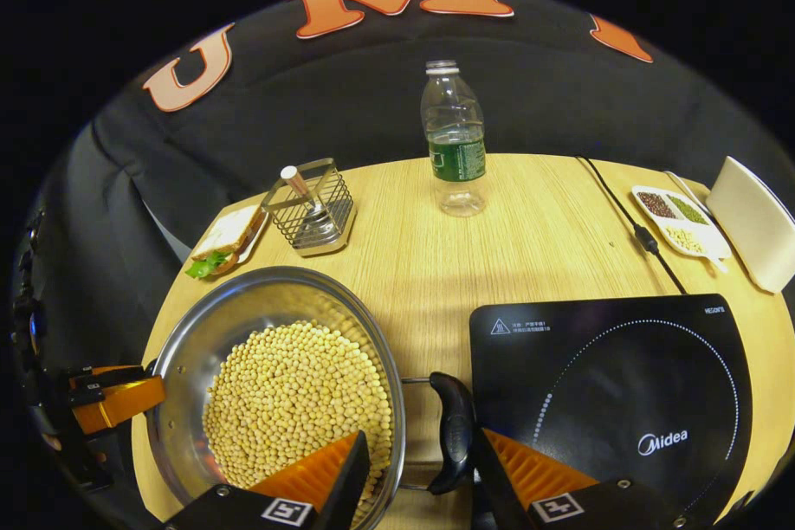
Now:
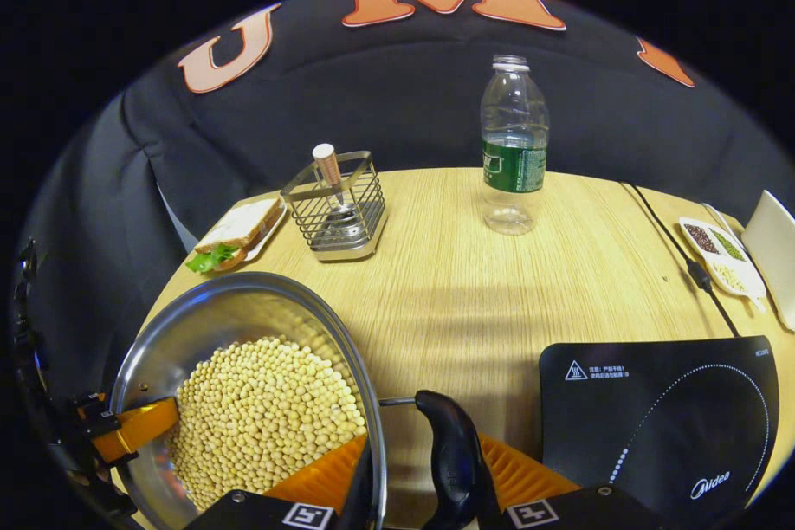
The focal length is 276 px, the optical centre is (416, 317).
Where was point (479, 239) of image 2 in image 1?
[435, 223]
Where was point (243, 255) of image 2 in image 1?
[235, 259]
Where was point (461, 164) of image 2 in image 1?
[419, 155]
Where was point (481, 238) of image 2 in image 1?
[437, 222]
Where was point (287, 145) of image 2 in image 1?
[262, 149]
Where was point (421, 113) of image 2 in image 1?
[380, 110]
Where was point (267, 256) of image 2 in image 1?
[256, 257]
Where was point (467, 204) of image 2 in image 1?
[425, 193]
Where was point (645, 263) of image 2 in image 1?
[592, 231]
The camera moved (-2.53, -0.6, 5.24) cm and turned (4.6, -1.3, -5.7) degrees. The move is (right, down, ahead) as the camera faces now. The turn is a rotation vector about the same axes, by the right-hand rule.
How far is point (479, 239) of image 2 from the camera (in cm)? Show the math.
In image 1: (435, 223)
Lens distortion: too large to triangulate
Estimated depth ≈ 28.7 cm
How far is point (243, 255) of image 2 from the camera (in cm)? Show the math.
In image 1: (235, 259)
Lens distortion: too large to triangulate
Estimated depth ≈ 29.4 cm
